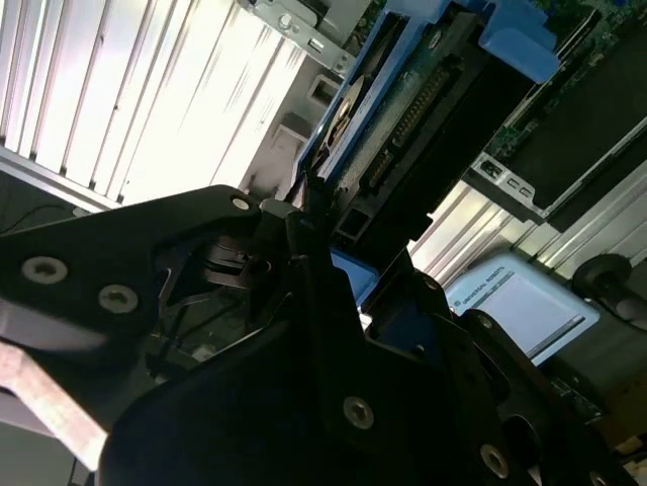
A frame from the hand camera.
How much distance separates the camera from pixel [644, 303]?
542 millimetres

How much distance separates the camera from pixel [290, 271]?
97 millimetres

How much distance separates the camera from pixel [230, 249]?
105 millimetres

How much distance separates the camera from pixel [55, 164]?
540 millimetres

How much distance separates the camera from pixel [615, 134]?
339 millimetres

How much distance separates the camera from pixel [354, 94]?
172 millimetres

